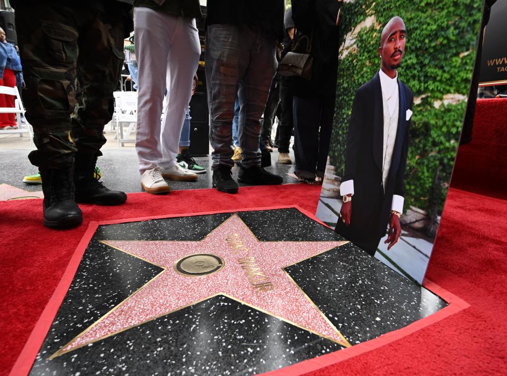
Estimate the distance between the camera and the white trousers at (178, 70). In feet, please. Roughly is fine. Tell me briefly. Close to 6 ft.
